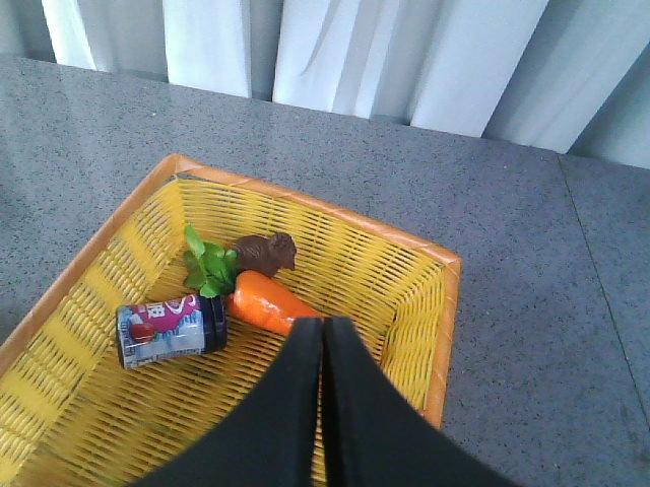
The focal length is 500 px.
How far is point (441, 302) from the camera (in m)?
0.422
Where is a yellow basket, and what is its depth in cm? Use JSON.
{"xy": [86, 421], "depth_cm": 36.7}
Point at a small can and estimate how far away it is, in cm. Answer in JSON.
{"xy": [188, 325], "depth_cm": 37.9}
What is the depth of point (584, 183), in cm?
64.9
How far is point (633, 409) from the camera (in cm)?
46.0
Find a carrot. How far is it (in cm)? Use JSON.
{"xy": [260, 301], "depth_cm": 39.9}
